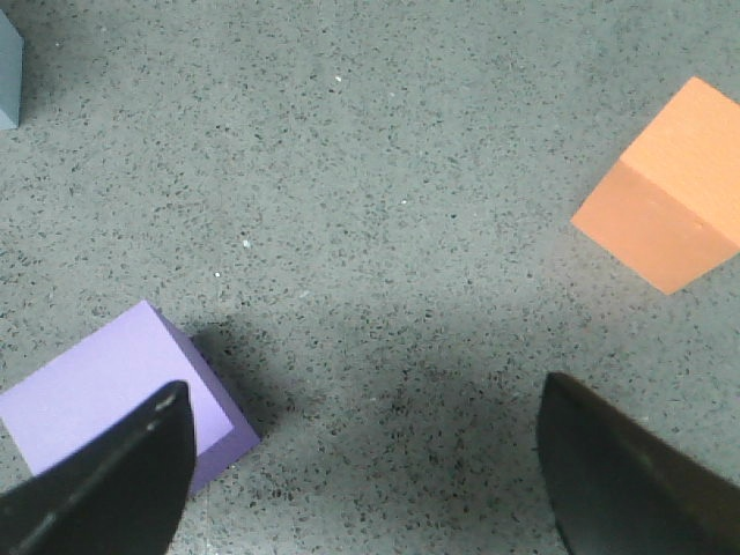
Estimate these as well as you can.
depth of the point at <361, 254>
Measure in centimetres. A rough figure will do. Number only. 29
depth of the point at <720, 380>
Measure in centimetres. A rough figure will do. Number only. 27
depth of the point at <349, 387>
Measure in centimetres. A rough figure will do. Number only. 26
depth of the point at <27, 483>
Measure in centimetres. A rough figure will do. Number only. 8
